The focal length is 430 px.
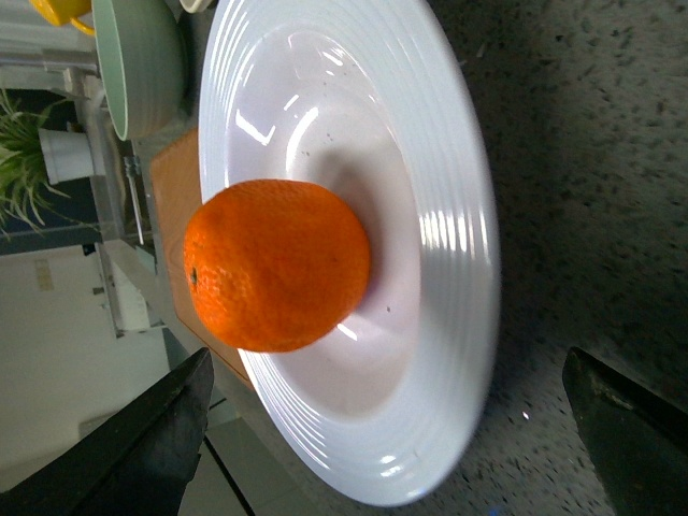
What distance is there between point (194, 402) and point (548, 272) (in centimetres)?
9.8

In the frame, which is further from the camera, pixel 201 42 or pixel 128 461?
pixel 201 42

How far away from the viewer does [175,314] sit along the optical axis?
0.586 meters

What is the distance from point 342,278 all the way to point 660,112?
4.14 inches

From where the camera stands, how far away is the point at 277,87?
0.623 ft

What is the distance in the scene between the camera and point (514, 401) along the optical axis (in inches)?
5.51

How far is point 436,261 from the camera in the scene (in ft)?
0.340

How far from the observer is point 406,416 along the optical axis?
133mm

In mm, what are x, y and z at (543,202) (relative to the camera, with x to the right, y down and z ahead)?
(55, -17, 117)

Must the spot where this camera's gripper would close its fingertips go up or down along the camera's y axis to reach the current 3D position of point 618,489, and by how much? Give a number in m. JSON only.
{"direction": "down", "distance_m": 0.023}

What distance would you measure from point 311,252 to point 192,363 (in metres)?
0.068

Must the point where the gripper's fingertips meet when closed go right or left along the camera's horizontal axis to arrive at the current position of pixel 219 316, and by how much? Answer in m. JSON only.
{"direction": "left", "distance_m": 0.051}

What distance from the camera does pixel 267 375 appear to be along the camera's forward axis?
0.238 metres

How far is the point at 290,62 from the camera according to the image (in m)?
0.176

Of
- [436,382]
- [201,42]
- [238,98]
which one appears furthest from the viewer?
[201,42]

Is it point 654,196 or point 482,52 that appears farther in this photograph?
point 482,52

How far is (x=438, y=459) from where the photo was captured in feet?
0.397

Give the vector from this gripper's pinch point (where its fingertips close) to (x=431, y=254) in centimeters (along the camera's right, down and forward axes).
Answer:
(1.3, -2.5, 0.5)

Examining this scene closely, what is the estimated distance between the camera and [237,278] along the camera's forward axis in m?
0.143

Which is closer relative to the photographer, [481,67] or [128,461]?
[128,461]

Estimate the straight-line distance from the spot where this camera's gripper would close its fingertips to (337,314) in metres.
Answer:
0.068

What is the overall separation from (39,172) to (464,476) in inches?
61.03

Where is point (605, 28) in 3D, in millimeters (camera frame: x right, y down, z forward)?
(59, -53, 96)

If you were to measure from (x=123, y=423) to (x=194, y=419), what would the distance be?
0.71 inches

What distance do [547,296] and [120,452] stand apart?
11.0cm

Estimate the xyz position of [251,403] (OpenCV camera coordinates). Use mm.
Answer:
(-84, 126, 383)

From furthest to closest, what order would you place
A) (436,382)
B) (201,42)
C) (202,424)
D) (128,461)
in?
(201,42)
(436,382)
(202,424)
(128,461)
